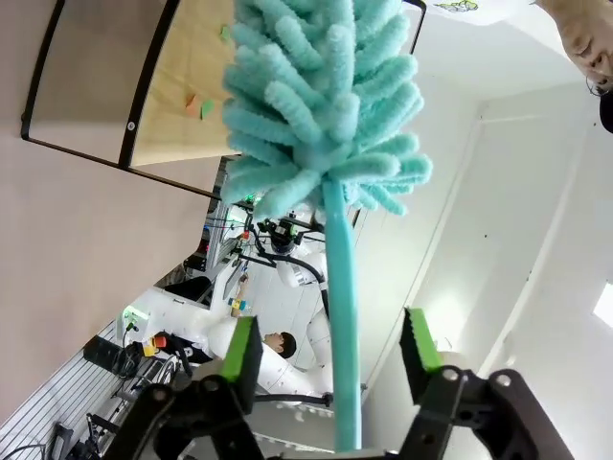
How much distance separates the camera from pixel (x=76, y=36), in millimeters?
About 289 millimeters
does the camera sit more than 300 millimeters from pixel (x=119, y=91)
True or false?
True
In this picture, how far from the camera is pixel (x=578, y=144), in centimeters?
About 165.8 centimeters
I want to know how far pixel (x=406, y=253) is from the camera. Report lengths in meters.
About 3.797 meters
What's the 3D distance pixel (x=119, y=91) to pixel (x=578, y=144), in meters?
About 2.366 meters
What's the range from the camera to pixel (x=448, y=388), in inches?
About 3.6 inches
